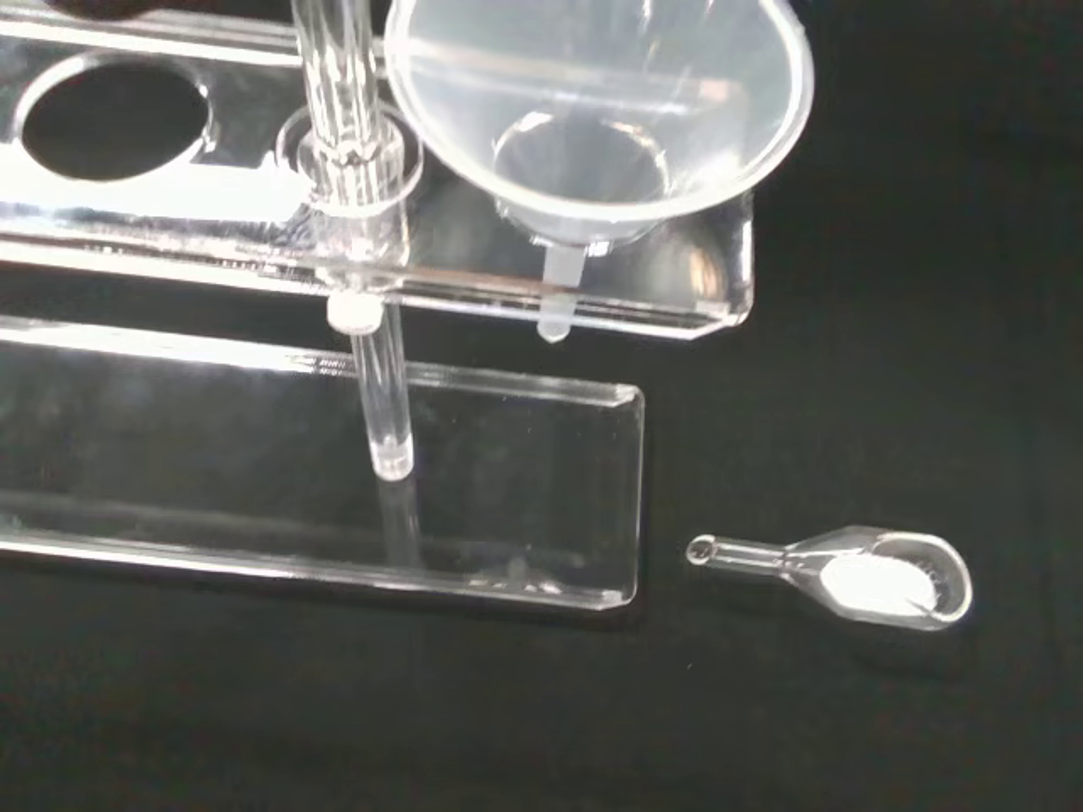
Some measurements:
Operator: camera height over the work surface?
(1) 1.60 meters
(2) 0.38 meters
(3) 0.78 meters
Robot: (2)
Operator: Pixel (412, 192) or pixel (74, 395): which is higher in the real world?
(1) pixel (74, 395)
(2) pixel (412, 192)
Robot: (2)
